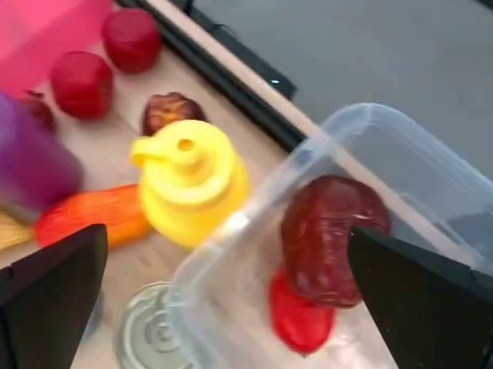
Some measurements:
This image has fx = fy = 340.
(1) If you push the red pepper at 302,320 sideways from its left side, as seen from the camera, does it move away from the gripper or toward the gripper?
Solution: away from the gripper
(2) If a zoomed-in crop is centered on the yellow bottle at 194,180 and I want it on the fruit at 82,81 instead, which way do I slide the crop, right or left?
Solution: left
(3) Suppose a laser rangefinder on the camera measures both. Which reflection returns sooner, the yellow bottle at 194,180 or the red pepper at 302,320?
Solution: the yellow bottle
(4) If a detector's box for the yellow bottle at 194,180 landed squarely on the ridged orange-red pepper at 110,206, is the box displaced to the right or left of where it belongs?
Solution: left
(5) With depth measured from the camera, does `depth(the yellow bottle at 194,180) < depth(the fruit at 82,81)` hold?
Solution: yes
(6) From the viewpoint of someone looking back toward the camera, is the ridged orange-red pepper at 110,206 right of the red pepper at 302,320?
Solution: yes
